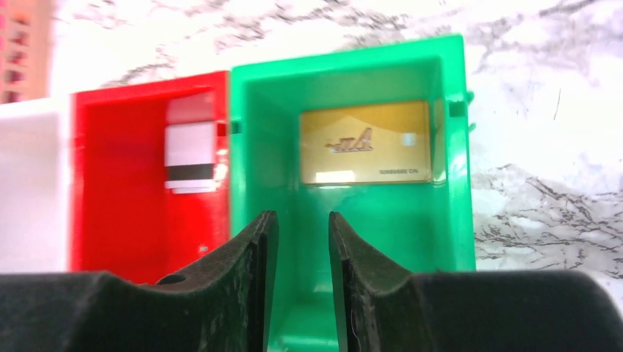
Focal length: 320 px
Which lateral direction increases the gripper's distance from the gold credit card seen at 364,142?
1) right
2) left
2
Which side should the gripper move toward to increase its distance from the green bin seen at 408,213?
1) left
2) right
1
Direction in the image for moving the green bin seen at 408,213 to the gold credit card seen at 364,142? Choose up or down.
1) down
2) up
2
